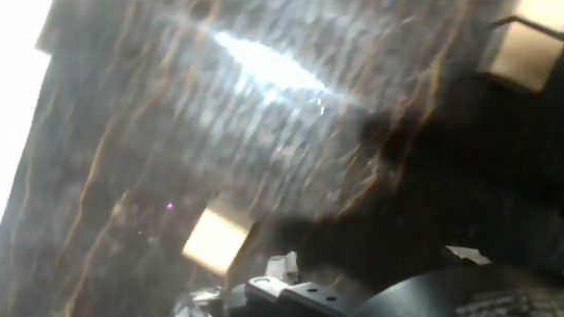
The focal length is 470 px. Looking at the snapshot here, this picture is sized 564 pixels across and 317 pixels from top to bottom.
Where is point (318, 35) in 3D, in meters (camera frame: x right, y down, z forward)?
(0.023, -0.076, 0.293)

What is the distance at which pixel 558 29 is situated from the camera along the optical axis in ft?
0.830

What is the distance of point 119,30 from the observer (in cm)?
30.0

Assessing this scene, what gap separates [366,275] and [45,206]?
8.63 inches

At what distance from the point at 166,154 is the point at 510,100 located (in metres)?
0.220

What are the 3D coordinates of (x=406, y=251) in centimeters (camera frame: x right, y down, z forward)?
(8.1, 6.0, 30.6)

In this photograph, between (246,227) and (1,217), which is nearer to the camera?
(246,227)

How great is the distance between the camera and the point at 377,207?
0.996ft

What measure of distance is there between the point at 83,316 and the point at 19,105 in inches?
5.84

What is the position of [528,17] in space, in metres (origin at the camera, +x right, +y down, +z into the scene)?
(0.133, -0.076, 0.253)

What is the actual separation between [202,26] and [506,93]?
0.193m

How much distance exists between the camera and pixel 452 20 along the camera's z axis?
0.938ft

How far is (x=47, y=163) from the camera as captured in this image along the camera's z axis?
12.39 inches

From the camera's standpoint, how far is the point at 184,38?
29.8 cm

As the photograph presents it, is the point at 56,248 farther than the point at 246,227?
Yes

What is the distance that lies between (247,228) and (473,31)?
18.3 centimetres

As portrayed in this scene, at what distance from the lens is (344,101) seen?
29.7 cm

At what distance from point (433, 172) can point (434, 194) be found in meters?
0.015

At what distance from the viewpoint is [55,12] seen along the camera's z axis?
0.302 metres

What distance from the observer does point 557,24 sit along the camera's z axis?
0.829ft
